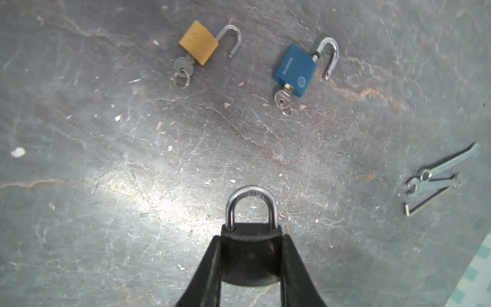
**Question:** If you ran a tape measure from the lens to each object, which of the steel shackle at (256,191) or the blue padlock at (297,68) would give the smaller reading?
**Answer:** the steel shackle

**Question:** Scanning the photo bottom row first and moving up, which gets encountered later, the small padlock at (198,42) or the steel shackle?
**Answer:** the small padlock

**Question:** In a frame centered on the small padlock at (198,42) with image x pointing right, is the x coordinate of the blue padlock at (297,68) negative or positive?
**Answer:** positive

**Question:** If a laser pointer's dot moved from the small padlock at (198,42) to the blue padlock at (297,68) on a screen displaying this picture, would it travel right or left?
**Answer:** right

